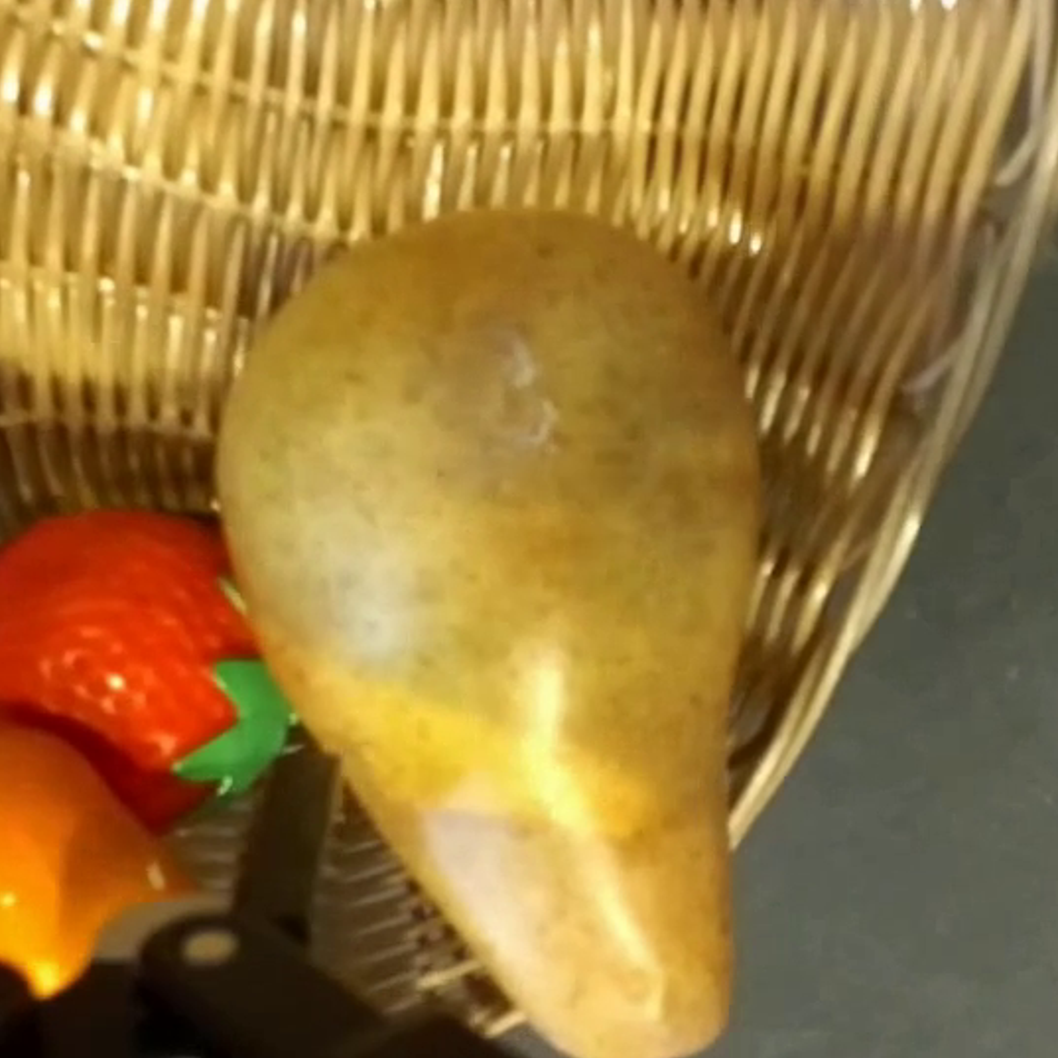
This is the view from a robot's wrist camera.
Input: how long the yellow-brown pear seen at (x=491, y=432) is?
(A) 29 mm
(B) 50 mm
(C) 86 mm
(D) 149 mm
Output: C
